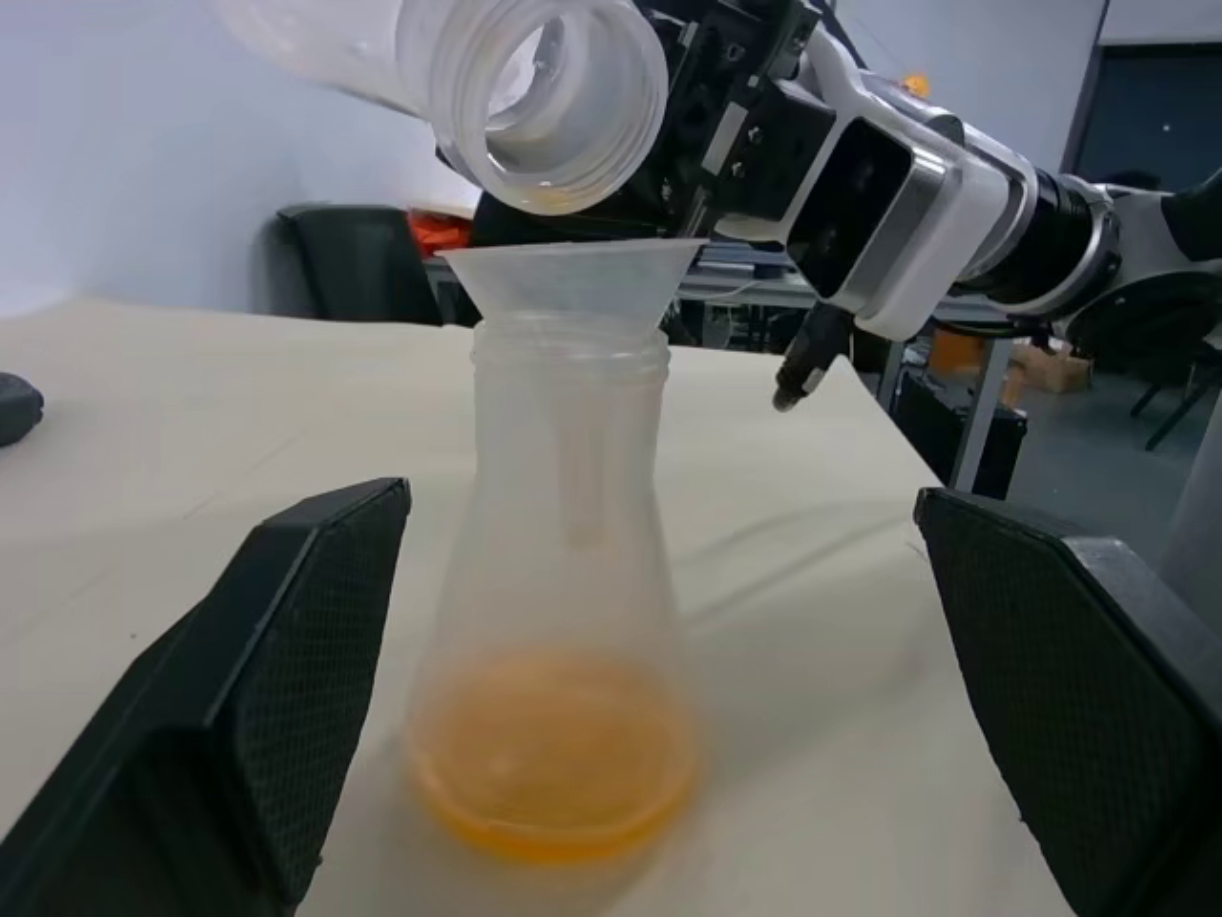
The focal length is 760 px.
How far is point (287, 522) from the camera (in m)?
0.08
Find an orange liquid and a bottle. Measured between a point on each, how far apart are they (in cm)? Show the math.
Orange liquid: pixel (510, 782), depth ≈ 21.7 cm
Bottle: pixel (541, 94), depth ≈ 16.1 cm
Difference in the image plane ≈ 17.3 cm
Depth difference = 21.7 - 16.1 = 5.6 cm
Distance = √(difference in the image plane² + depth difference²) = √(17.3² + 5.6²) = 18.2 cm
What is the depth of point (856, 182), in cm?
19.7
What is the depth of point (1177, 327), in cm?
31.4
